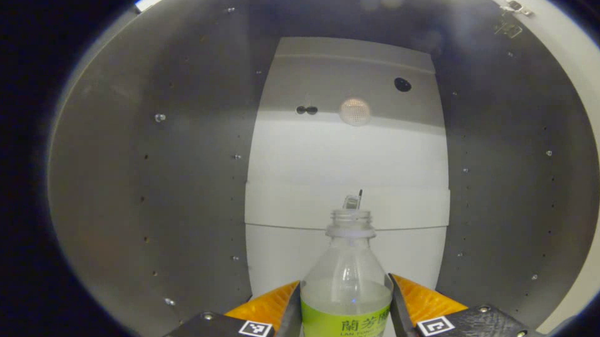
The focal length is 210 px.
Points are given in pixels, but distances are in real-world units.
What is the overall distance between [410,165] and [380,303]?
30.5 centimetres

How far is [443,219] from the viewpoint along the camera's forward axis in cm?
30.2

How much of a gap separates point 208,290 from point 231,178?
18.4cm

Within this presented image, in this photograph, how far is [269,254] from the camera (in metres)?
0.335

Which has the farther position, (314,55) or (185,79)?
(314,55)

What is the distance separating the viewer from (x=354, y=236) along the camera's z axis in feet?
0.387

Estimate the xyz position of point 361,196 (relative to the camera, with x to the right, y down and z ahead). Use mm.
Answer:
(104, 55, 330)

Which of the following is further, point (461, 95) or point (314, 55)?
point (314, 55)

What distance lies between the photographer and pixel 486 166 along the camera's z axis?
0.679 ft

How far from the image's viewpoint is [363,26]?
32.5cm

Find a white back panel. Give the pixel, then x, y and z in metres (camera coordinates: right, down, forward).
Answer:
[347,152], at (0.084, -0.033, 0.348)

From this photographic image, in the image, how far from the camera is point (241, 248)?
31.7 centimetres

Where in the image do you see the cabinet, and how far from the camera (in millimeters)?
[190,163], 185 millimeters

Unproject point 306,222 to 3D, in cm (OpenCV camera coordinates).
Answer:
(0.9, 10.6, 33.6)

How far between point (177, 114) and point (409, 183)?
36.6 centimetres

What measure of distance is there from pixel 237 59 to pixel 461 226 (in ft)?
1.564

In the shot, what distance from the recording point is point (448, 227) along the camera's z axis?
0.295 meters

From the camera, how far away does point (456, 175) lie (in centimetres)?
28.9

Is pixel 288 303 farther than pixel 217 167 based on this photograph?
No
